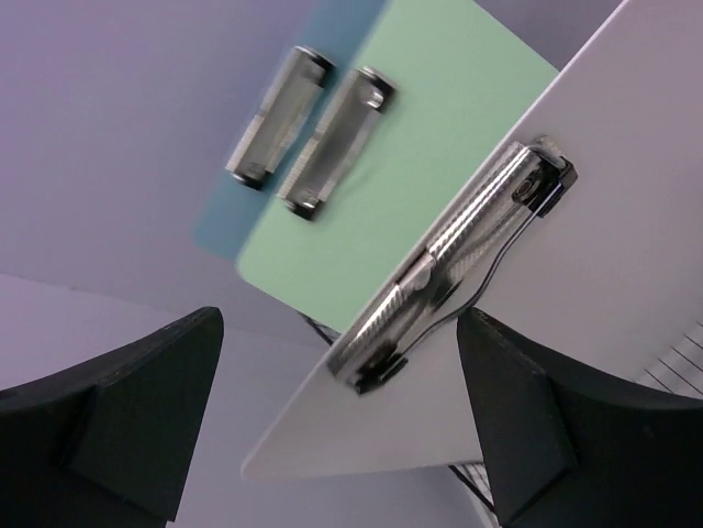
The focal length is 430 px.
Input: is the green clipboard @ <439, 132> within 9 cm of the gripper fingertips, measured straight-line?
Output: No.
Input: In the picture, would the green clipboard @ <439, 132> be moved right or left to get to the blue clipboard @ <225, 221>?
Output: Left.
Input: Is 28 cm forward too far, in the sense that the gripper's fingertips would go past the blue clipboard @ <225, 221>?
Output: Yes.
